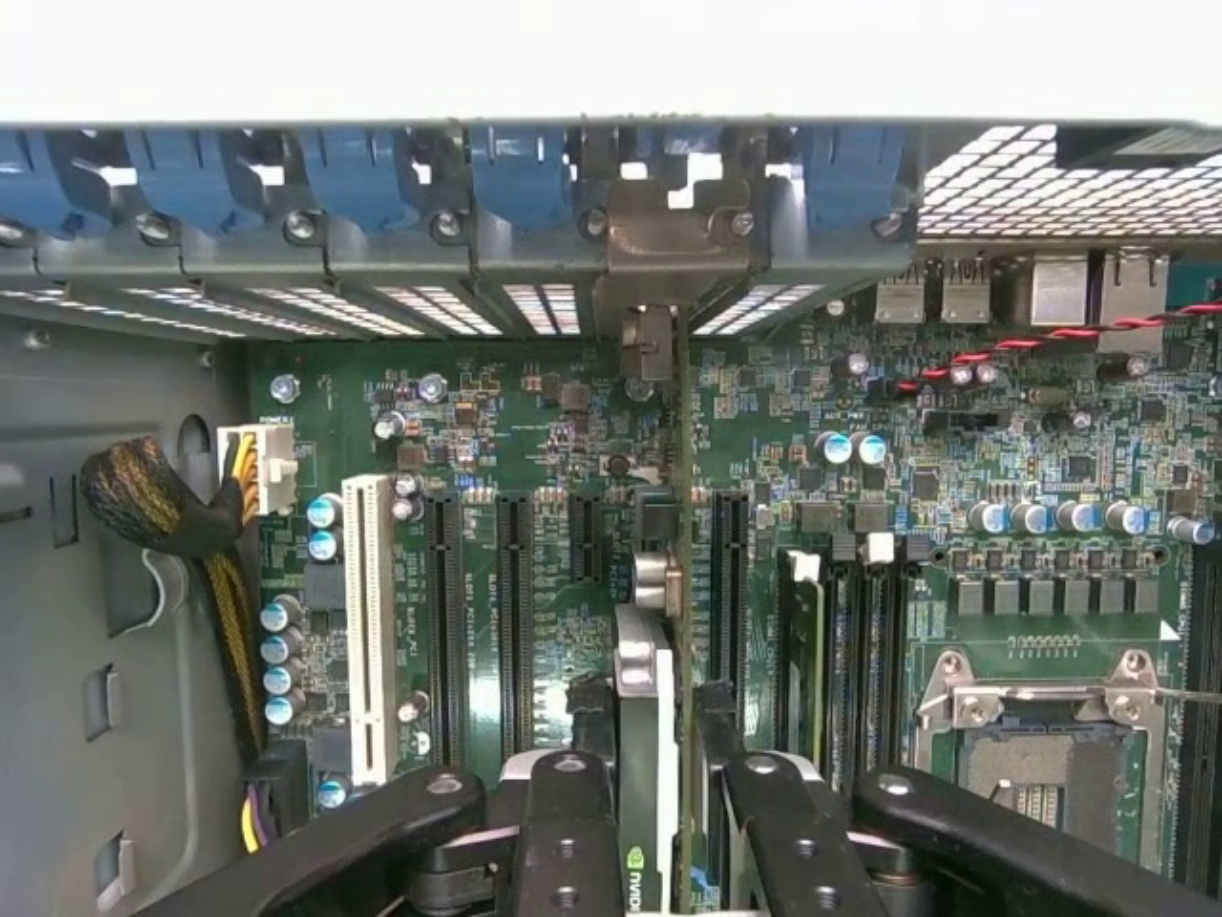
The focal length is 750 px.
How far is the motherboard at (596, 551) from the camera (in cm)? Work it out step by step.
True span ≈ 27.6 cm
Edge pixels: (263, 527), (1205, 595)
Span in pixels = √((1205 - 263)² + (595 - 527)²) = 944 px
Depth = focal length × true span / span in pixels = 750 × 27.6 / 944 = 21.9 cm
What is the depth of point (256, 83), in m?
0.06
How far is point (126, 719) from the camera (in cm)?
16.7
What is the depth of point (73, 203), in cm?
9.2
